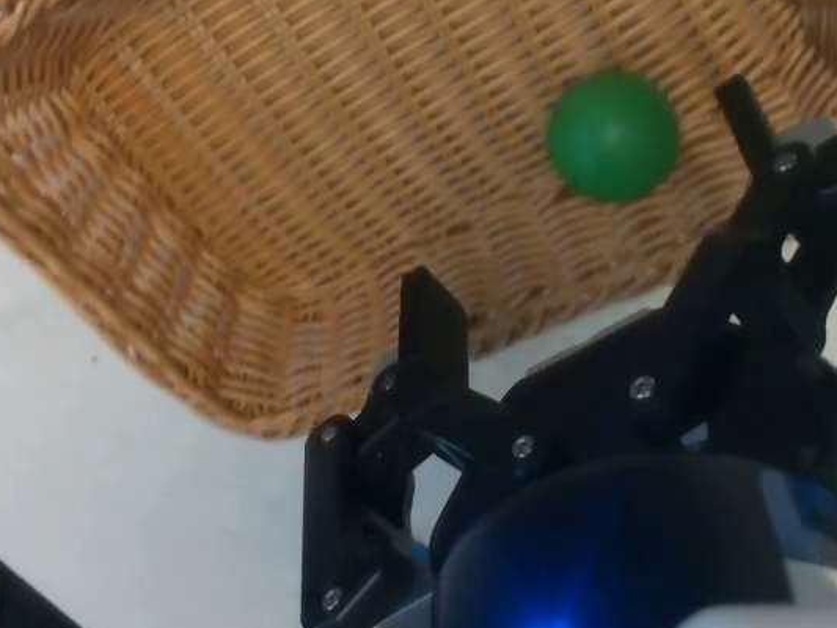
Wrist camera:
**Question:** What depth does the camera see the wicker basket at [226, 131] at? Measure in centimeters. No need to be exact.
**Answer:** 36 cm

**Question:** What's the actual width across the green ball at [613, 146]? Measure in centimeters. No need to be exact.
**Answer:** 4 cm

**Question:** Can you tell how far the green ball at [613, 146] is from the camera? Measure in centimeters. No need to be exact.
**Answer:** 31 cm

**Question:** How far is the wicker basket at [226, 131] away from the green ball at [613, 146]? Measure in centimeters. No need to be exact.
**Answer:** 15 cm

